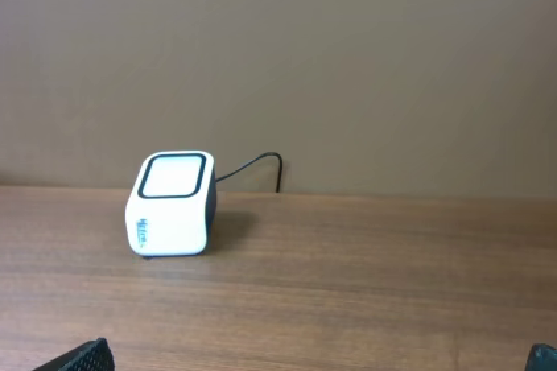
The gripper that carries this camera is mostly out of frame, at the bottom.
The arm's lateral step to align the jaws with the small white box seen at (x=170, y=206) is 6.5 inches to the left.
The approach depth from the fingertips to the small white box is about 14.0 inches.
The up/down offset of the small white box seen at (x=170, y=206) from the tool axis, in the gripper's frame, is 4.9 inches down.
